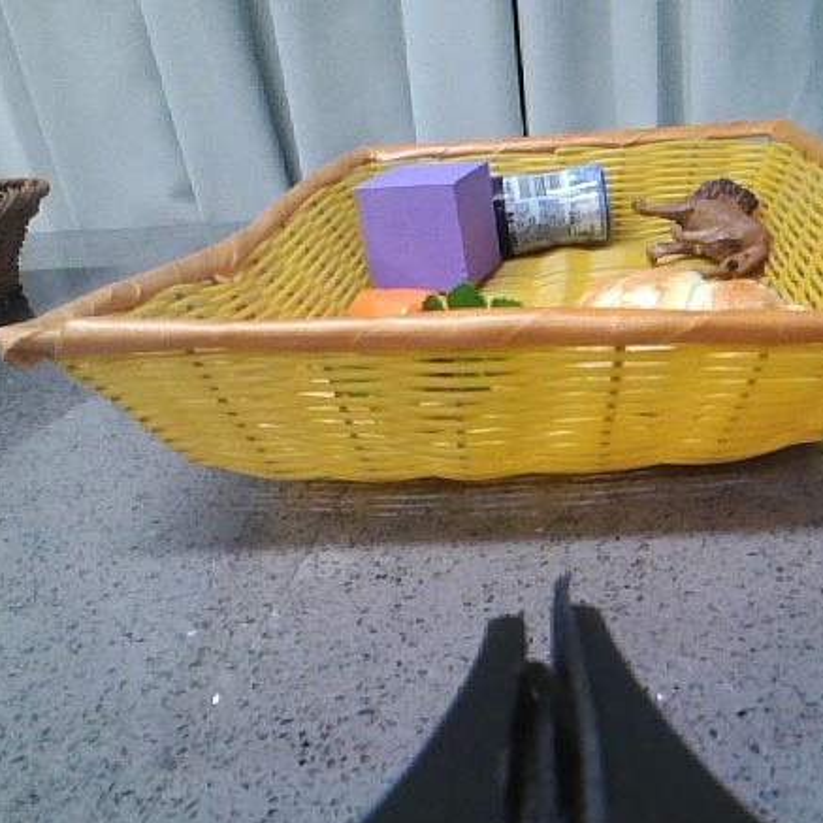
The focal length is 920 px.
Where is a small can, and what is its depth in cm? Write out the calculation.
Location: (554, 208)
Edge pixels: (495, 218), (607, 202)
Span in pixels = sqrt((607 - 495)^2 + (218 - 202)^2) = 113 px
Actual span ≈ 6.8 cm
Depth = focal length * actual span / span in pixels = 920 * 6.8 / 113 = 55.4 cm
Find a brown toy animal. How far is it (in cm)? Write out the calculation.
Location: (716, 226)
Edge pixels: (649, 251), (760, 221)
Span in pixels = sqrt((760 - 649)^2 + (251 - 221)^2) = 115 px
Actual span ≈ 6.3 cm
Depth = focal length * actual span / span in pixels = 920 * 6.3 / 115 = 50.4 cm
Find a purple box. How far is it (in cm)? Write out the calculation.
Location: (428, 225)
Edge pixels: (365, 236), (493, 219)
Span in pixels = sqrt((493 - 365)^2 + (236 - 219)^2) = 129 px
Actual span ≈ 7.4 cm
Depth = focal length * actual span / span in pixels = 920 * 7.4 / 129 = 52.8 cm
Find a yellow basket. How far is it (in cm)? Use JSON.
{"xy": [226, 347], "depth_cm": 26.3}
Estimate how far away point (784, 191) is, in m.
0.52
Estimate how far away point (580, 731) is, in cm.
8.4
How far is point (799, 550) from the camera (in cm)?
28.3
